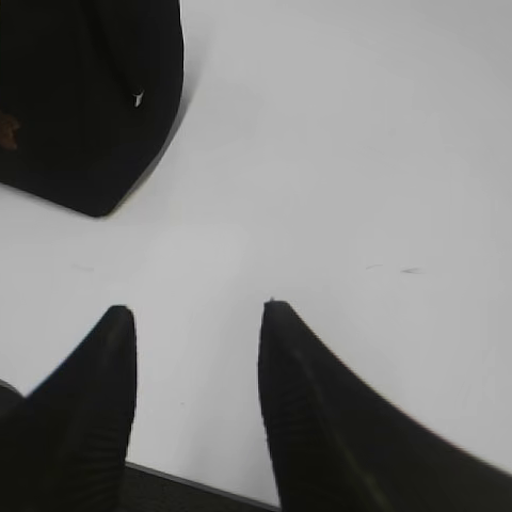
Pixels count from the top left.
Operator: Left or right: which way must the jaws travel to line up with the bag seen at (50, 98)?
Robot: left
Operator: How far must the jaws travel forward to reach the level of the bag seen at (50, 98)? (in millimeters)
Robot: 251
